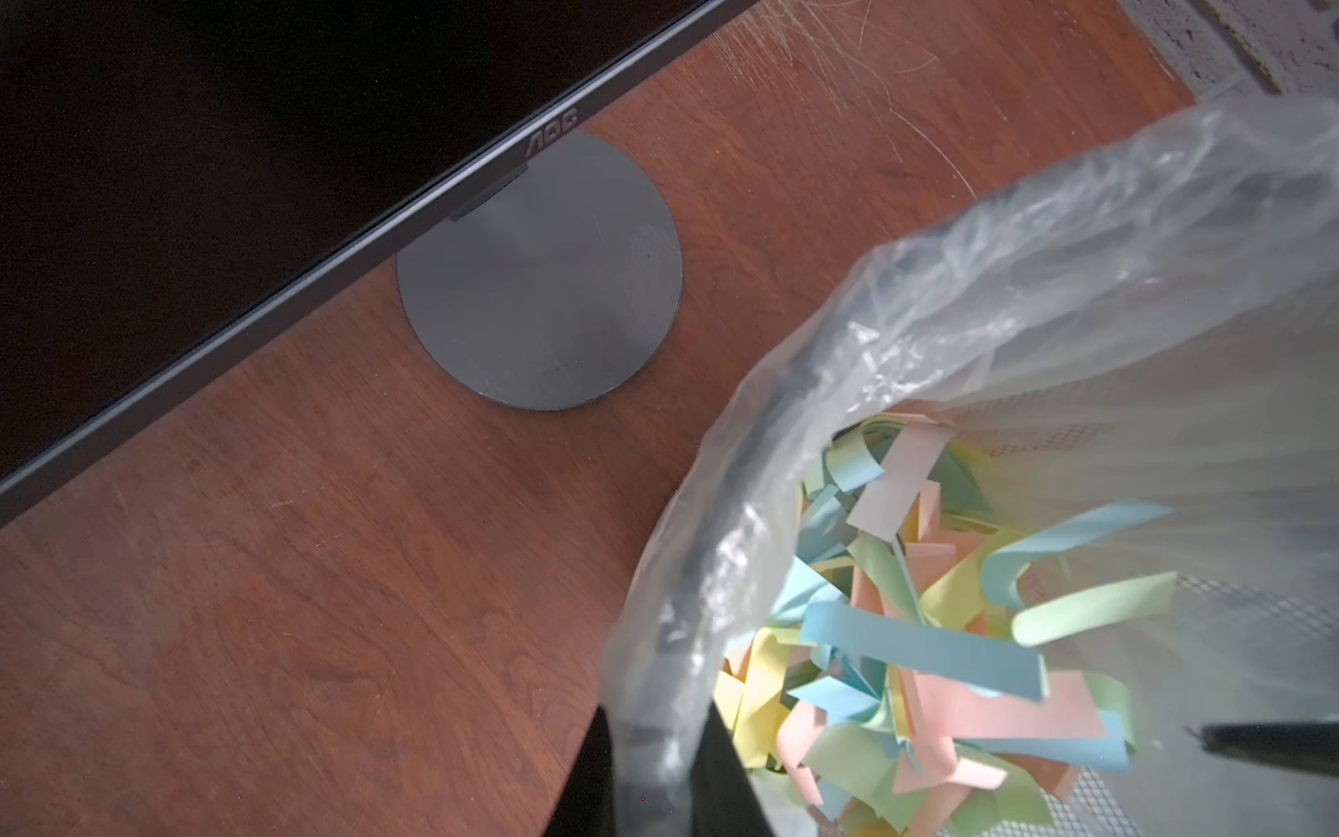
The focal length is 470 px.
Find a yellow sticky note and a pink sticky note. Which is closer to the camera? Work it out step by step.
Yellow sticky note: pixel (732, 690), depth ≈ 19.5 cm
Pink sticky note: pixel (955, 713), depth ≈ 16.3 cm
Compare the depths: 16.3 < 19.5
Closer to the camera: pink sticky note
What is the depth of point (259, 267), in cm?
13.4
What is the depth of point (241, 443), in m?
0.297
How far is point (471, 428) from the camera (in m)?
0.314
